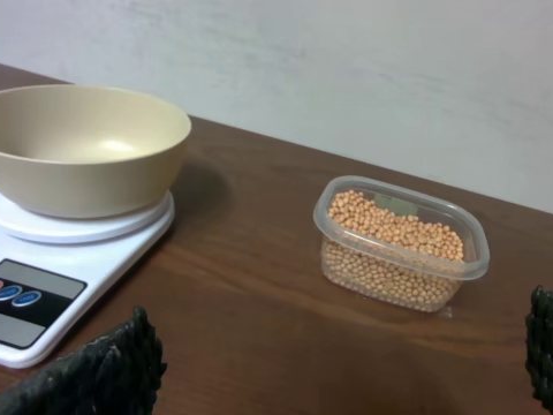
Question: If the robot picked up the small white rectangular kitchen scale near (47, 263) and carried it over to the bowl near (75, 148), would it move up or down in the image?
Answer: up

Question: Should the gripper translate right or left in the image frame to decrease separation from the small white rectangular kitchen scale near (47, 263)?
Answer: left

Question: So in this frame, is the gripper off to the left or the right of the bowl near (75, 148)?
Answer: right

Question: Hey, if I nudge the gripper 0.6 m forward, are the fingertips going to end up past the bowl near (75, 148)?
Answer: yes

